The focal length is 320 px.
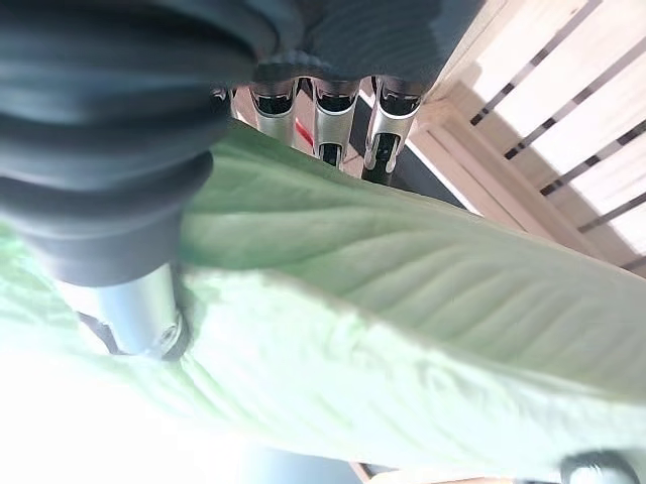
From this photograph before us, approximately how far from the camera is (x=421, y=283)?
9.2 centimetres

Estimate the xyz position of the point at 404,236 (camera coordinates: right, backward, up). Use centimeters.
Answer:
(2.9, -9.4, 0.6)

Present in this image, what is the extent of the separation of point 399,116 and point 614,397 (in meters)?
0.121

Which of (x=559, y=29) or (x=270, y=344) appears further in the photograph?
(x=559, y=29)

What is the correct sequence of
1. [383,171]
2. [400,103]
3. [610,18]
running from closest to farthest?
[400,103], [383,171], [610,18]

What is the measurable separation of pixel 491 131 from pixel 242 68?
0.574m

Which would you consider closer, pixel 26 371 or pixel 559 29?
pixel 26 371

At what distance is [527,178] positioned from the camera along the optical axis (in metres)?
0.514

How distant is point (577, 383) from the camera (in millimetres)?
90

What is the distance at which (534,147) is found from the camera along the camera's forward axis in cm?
49.1

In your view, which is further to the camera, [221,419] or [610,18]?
[610,18]

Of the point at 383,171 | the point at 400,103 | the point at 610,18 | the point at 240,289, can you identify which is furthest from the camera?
the point at 610,18

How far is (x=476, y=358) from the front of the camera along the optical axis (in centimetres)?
9.1

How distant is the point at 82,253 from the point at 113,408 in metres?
0.058

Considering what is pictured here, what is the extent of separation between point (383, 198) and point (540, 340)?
0.198 ft

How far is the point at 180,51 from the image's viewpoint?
4.9 cm

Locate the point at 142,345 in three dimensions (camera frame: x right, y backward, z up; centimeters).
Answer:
(-4.3, -8.5, -2.4)

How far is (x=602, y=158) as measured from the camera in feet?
1.457

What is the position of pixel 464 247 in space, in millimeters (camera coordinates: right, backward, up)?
(47, -95, 3)

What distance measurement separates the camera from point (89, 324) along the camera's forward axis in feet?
0.255

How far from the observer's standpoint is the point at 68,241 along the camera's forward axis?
0.193 ft

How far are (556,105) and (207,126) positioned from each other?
0.570 metres

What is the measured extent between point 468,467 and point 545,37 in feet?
1.819
